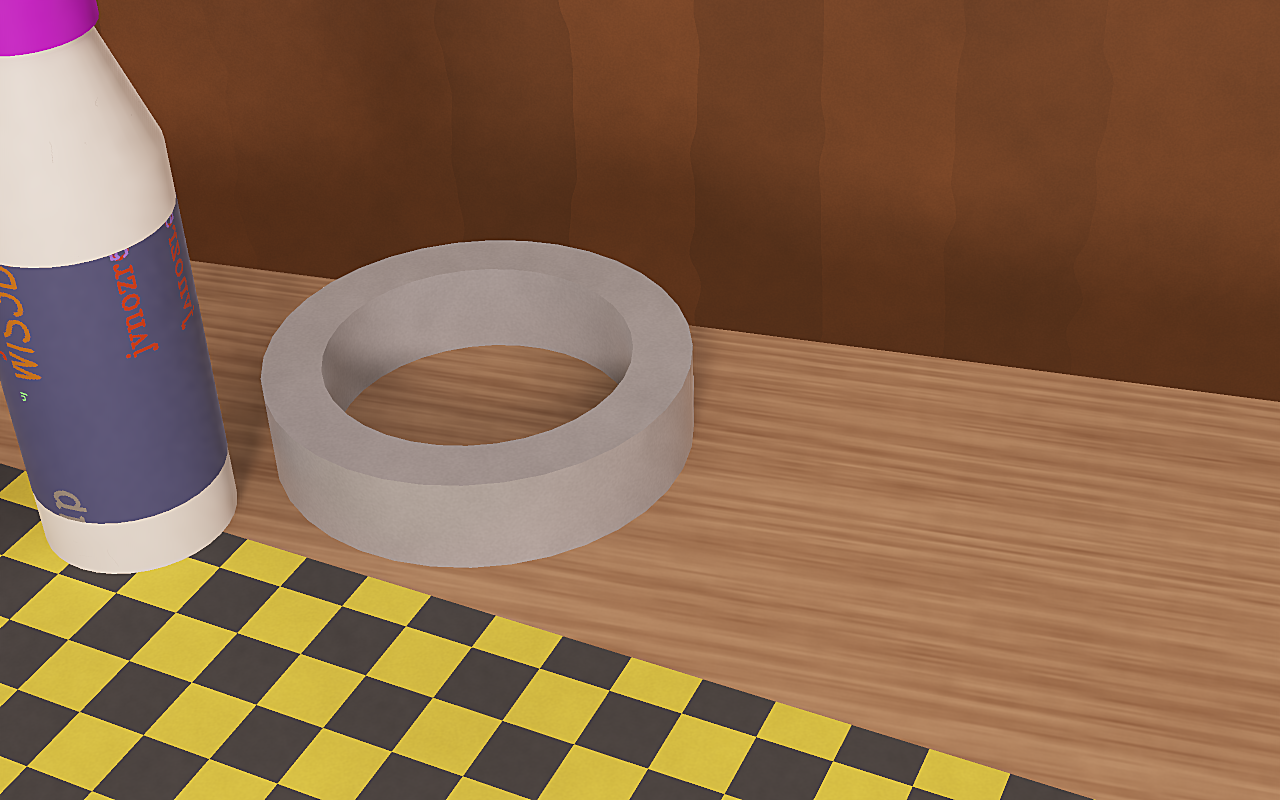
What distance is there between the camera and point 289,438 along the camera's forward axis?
0.420 m

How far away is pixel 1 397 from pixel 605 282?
6.35 inches

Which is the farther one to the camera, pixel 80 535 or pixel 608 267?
pixel 608 267

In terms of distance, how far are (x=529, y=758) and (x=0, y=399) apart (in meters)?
0.195

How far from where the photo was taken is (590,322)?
1.549 ft

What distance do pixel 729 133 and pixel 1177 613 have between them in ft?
1.222

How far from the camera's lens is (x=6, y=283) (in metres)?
0.373

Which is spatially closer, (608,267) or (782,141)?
(608,267)

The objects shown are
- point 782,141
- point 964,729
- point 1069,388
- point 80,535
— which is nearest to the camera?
point 964,729

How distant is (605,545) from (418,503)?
0.149ft

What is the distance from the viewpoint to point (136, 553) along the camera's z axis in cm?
41.5

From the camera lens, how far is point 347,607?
0.406m

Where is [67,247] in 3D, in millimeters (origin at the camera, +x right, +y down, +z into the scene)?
(-116, -31, 368)

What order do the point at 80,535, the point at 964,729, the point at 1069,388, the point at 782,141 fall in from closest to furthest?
the point at 964,729 < the point at 80,535 < the point at 1069,388 < the point at 782,141

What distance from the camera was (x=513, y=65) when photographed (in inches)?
28.97

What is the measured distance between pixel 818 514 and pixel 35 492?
0.180 meters

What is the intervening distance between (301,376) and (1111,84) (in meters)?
0.363

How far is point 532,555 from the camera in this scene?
16.41 inches

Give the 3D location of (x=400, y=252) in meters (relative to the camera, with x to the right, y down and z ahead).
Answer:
(-0.106, -0.065, 0.807)

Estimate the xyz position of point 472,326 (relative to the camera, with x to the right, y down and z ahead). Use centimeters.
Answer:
(-4.5, -2.0, 48.5)

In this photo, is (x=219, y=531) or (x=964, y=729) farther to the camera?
(x=219, y=531)

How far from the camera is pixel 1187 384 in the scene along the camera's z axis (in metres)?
0.736

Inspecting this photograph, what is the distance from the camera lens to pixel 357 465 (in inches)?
16.11
